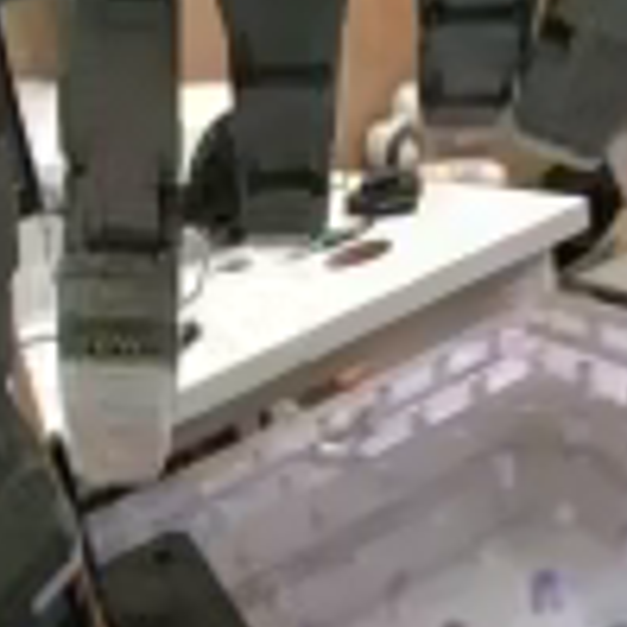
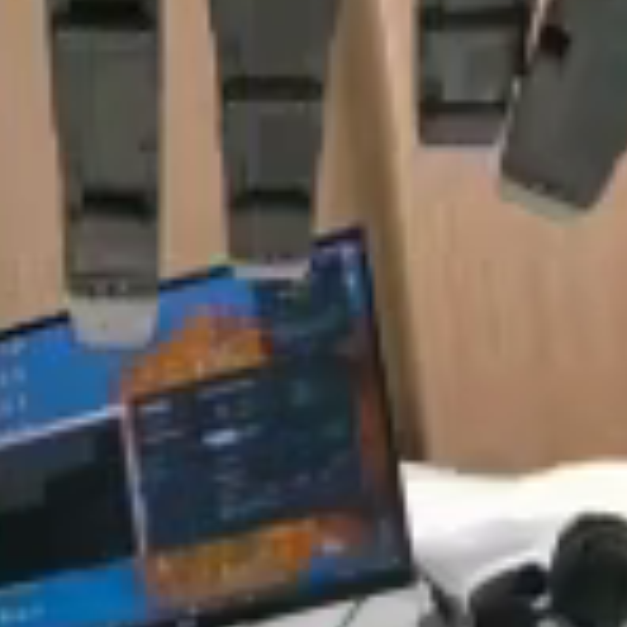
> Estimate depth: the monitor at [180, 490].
103.4 cm
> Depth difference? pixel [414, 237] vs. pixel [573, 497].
140.7 cm
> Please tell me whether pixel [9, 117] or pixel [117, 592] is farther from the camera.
pixel [9, 117]
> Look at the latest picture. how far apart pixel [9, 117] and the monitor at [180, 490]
197.2 cm
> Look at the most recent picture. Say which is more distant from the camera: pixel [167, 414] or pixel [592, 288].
pixel [592, 288]
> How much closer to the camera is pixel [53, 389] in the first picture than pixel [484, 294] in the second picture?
189.1 cm
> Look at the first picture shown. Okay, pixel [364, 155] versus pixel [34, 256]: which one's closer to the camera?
pixel [34, 256]
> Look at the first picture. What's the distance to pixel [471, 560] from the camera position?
22.5 cm
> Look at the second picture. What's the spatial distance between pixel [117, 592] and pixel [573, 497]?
58.7 cm
